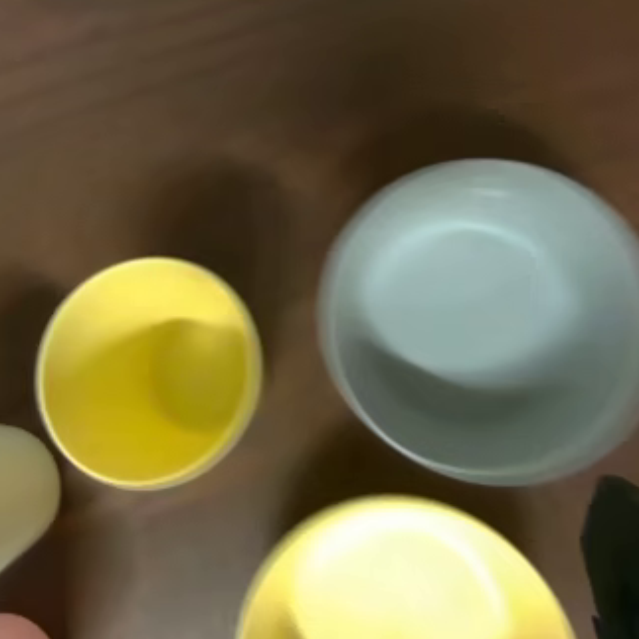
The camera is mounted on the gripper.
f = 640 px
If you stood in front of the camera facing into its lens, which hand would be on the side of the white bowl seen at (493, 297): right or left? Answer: left
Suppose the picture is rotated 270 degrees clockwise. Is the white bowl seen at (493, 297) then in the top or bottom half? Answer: top
